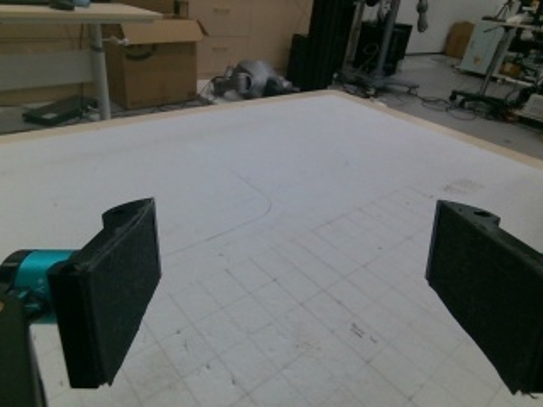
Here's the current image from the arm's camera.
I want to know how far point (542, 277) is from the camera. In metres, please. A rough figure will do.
About 0.07m.
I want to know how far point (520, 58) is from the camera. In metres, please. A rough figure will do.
About 4.06m.
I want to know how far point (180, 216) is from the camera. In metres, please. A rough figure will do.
About 0.28m.
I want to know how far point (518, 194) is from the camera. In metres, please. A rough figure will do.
About 0.38m.
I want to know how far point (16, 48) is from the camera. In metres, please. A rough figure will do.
About 1.79m.
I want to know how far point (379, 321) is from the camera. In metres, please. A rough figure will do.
About 0.21m.
